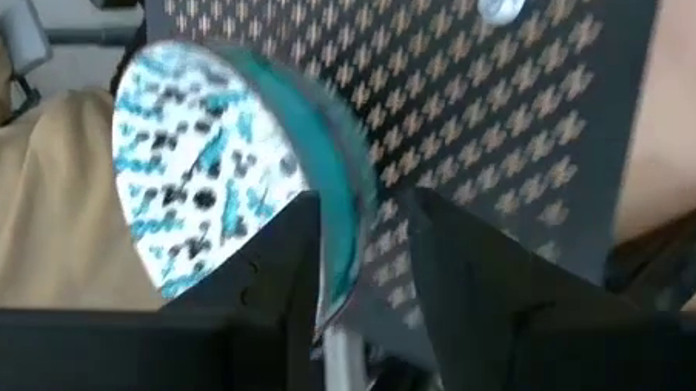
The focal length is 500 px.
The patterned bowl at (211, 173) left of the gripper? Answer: yes
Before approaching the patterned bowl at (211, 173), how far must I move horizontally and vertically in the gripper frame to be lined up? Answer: 0.054 meters left, then 0.039 meters down
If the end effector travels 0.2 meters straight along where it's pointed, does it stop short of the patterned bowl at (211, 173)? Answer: no
